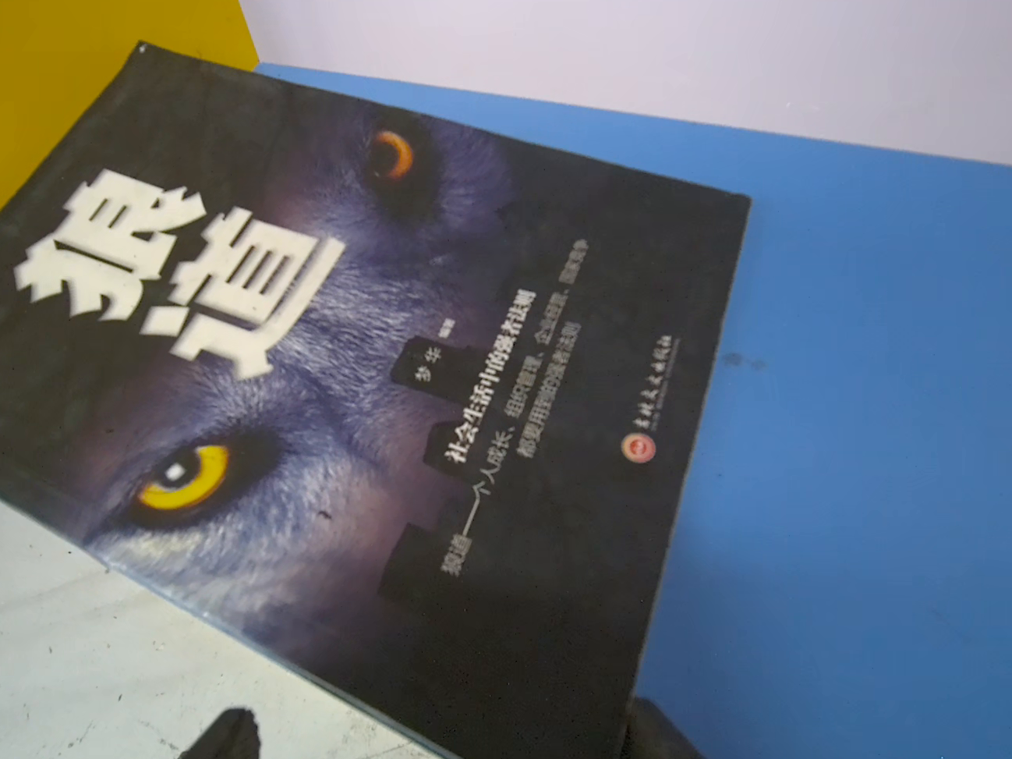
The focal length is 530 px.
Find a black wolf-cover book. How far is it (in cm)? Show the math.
Pixel: (337, 383)
Edge pixels: (214, 625), (493, 134)
Size in the image = √((493 − 214)² + (625 − 134)²) = 565 px
Physical size ≈ 14.7 cm
Distance from the camera = focal length × physical size ÷ size in the image = 530 × 14.7 ÷ 565 = 13.8 cm
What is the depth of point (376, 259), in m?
0.14
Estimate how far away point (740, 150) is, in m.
0.17
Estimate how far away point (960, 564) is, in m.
0.11
